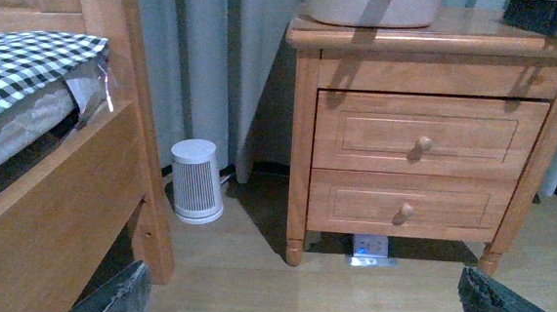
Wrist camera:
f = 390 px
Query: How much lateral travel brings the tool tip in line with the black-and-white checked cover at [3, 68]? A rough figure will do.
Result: Left: 11 in
